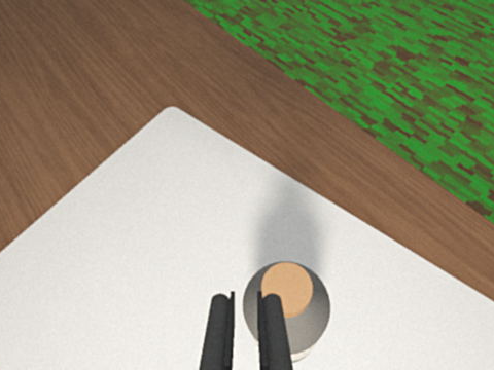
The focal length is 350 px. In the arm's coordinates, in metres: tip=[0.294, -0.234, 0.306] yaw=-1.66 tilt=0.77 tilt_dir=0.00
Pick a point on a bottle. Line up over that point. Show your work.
Bottle: at (293, 303)
Where the gripper would land if lowered vertically: (269, 361)
Gap right in the image ≈ 0.020 m
Gap up in the image ≈ 0.020 m
Image right, in the arm's axes = (cos(yaw), sin(yaw)) = (cos(-1.66), sin(-1.66)) = (-0.089, -0.996)
Image up, in the arm's axes = (-sin(yaw), cos(yaw)) = (0.996, -0.089)
Move = gap right × image right + gap up × image up = 0.020 × (-0.089, -0.996) + 0.020 × (0.996, -0.089) = (0.018, -0.022) m
Goal = tip + move = (0.294, -0.234) + (0.018, -0.022) = (0.312, -0.256) m
Distance to move = √(0.018² + (-0.022)²) = 0.028 m
Lined up already (within 0.02 m)? 0.028 ≥ 0.02, so no
